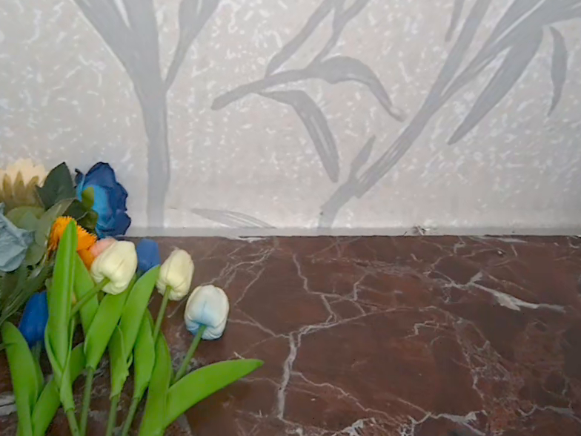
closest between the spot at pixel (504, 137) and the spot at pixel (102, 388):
the spot at pixel (102, 388)
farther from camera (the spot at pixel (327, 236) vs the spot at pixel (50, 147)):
the spot at pixel (327, 236)
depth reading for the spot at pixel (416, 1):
20 inches
